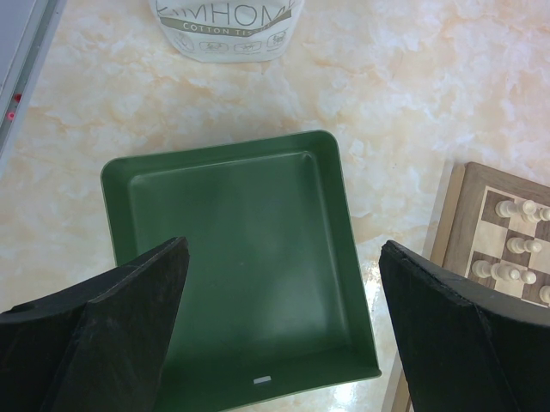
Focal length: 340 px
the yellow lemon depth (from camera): not in the image
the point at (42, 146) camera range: 0.293 meters
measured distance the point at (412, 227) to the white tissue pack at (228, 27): 0.249 meters
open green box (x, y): (231, 257)
